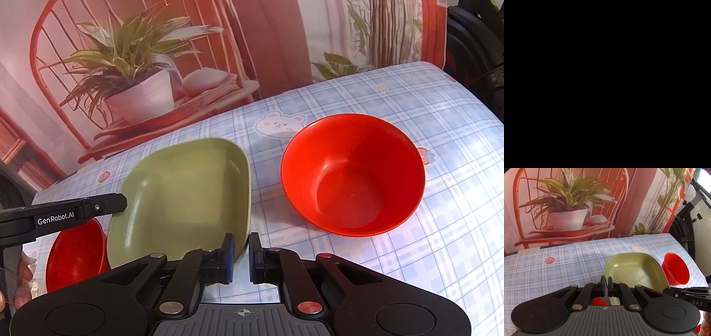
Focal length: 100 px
Q1. Depth to the green square plate located at (633, 270), please. Measure in inches. Format: JSON
A1. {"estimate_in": 8.8}

Q2. Is the black stand located at (685, 226) less than 17 inches from the camera? Format: JSON
A2. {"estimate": false}

Q3. distance camera the red bowl located at (676, 270)
Measure in inches. Format: JSON
A3. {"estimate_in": 10.6}

Q4. Where along the depth axis is the surface at (525, 271), counting from the camera (inches)? Format: JSON
A4. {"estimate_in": 7.3}

Q5. Let me know the depth of the surface at (663, 248). Measure in inches. Format: JSON
A5. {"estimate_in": 13.8}

Q6. Depth estimate for the surface at (557, 220), please. Measure in inches. Format: JSON
A6. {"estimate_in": 11.5}

